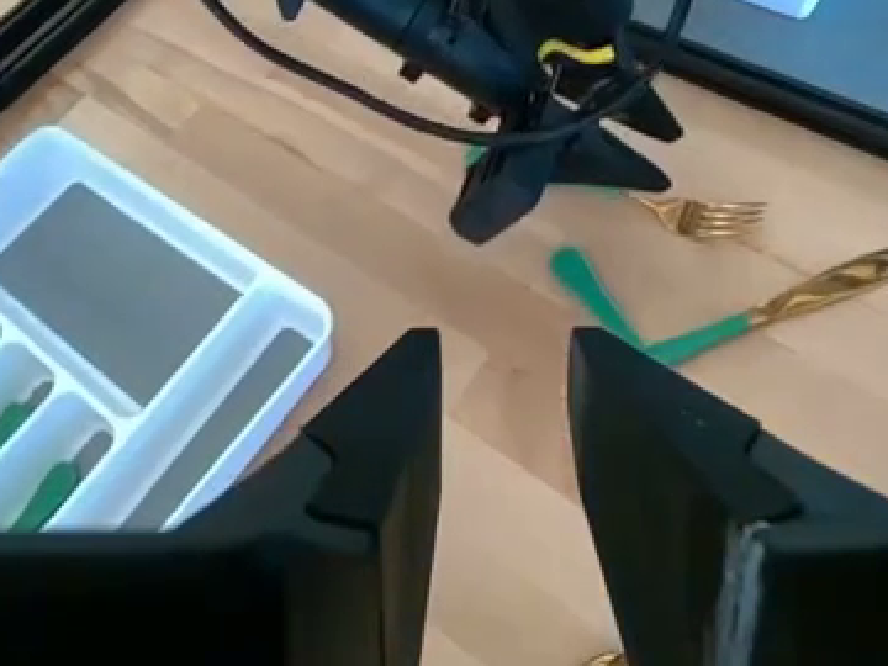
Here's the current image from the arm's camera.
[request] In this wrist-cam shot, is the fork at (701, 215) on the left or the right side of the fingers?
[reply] Right
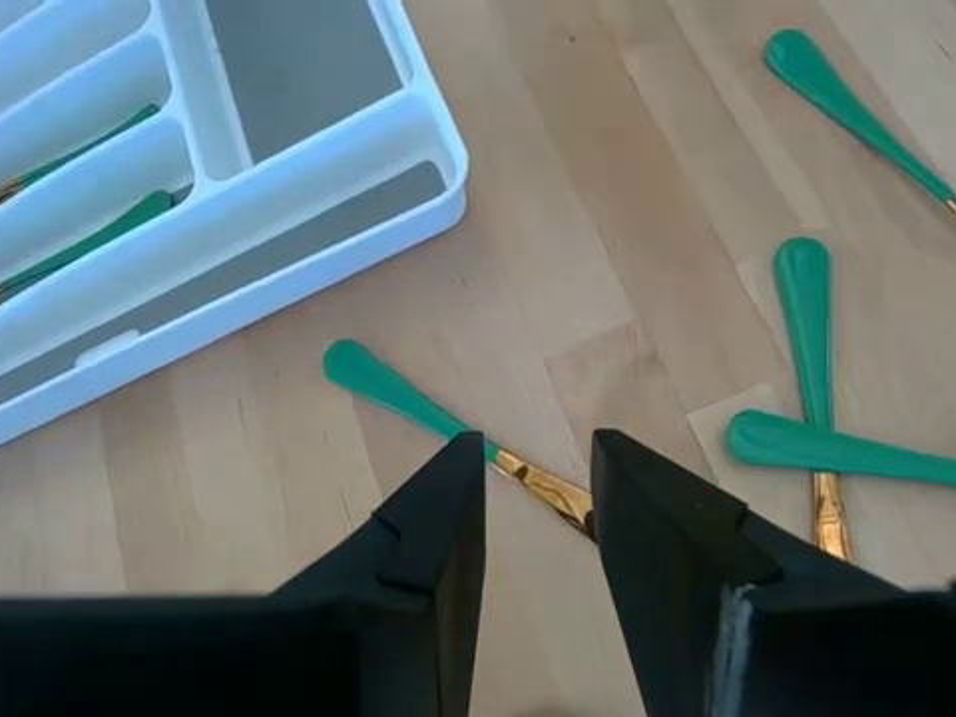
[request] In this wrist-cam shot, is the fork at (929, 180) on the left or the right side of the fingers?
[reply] Right
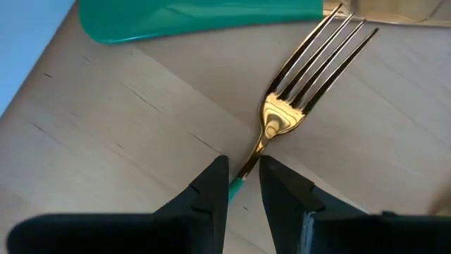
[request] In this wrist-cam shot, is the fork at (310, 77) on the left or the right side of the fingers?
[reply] Right
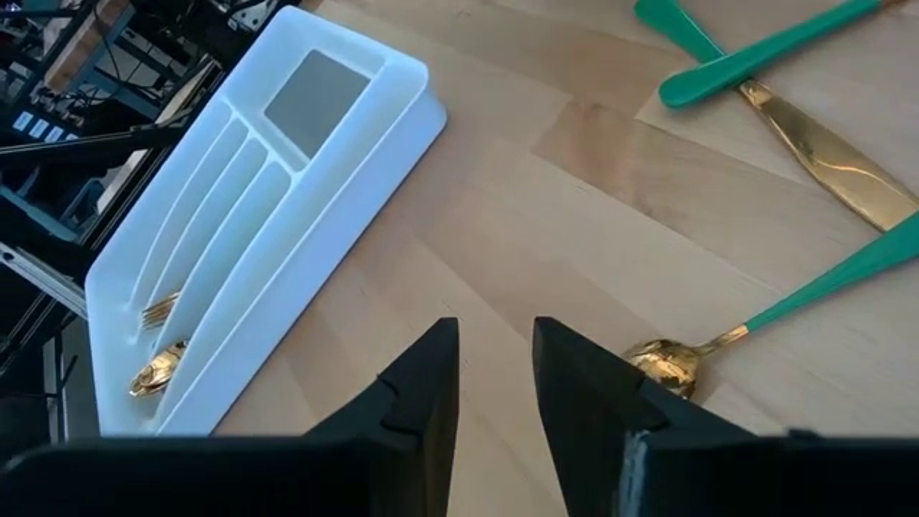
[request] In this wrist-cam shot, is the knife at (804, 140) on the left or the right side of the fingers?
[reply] Right
